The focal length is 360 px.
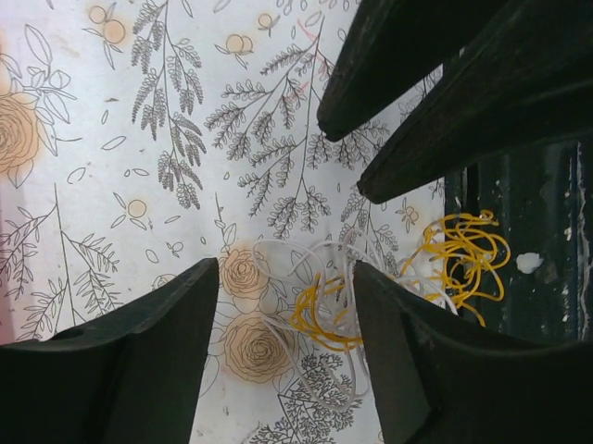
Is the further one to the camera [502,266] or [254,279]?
[502,266]

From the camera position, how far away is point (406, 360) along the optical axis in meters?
0.08

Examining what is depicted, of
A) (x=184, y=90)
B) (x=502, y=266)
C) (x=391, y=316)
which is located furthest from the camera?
(x=502, y=266)

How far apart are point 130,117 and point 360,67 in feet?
0.47

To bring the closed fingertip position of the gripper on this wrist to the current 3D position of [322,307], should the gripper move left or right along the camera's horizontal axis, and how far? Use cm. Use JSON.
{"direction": "right", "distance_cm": 2.0}

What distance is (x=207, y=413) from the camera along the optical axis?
0.19 m

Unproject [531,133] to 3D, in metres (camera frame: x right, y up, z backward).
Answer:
(0.050, 0.019, -0.075)

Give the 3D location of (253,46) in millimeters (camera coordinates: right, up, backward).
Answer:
(-19, 93, -189)

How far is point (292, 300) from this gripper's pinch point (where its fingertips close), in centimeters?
5.4

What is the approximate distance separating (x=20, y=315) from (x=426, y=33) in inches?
8.41

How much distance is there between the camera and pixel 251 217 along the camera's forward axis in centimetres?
19.3

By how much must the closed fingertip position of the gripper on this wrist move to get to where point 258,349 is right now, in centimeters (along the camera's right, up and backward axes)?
(-1.6, -4.9, -4.8)

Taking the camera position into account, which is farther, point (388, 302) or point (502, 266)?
point (502, 266)

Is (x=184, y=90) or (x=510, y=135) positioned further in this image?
(x=184, y=90)

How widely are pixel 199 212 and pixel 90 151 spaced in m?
0.06

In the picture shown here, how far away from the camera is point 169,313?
0.290ft

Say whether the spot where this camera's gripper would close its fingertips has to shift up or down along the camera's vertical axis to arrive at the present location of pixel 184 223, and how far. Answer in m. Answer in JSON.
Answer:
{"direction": "up", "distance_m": 0.019}

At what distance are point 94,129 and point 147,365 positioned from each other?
0.15 metres

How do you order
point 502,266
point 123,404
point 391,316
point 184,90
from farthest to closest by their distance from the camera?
point 502,266, point 184,90, point 391,316, point 123,404

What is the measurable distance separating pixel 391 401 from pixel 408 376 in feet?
0.06

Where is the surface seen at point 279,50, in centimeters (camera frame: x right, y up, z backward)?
(-0.5, 9.2, -19.0)

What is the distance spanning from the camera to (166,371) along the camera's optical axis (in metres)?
0.09

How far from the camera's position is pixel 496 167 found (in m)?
0.21

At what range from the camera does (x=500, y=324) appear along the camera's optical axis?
219 mm

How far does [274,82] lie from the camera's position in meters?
0.19

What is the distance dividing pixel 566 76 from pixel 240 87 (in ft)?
0.52

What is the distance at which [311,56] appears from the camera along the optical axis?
0.632 ft
